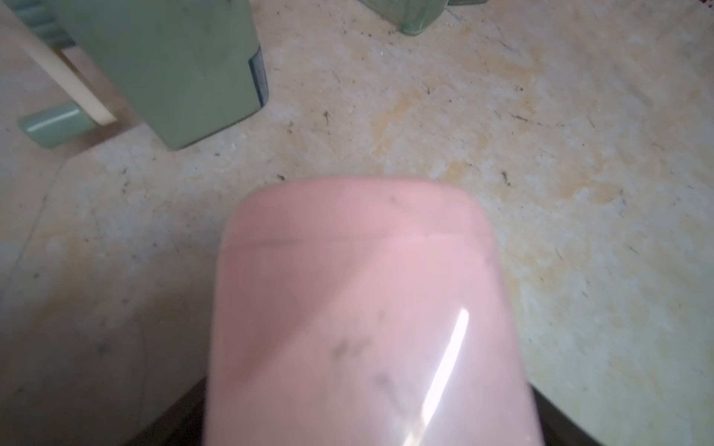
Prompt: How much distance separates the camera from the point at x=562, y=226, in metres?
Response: About 0.147 m.

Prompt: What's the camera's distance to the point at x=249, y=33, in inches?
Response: About 4.2 in.

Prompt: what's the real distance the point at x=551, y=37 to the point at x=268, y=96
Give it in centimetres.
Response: About 23.7 cm.

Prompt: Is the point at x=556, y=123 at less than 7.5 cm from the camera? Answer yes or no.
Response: No.

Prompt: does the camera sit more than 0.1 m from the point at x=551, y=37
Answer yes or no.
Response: Yes.

